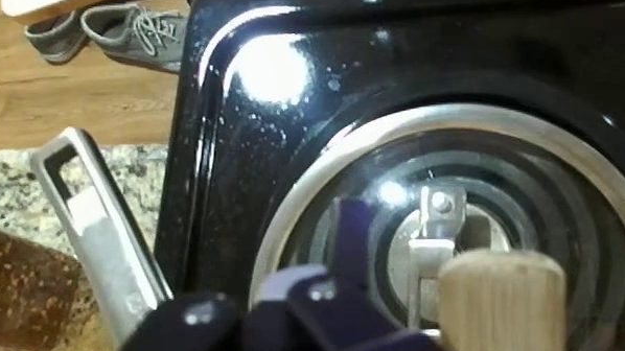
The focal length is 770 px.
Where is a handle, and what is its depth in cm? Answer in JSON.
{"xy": [91, 209], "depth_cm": 25.6}
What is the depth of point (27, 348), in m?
0.407
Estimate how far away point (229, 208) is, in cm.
37.0
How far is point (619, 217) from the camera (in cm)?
30.9
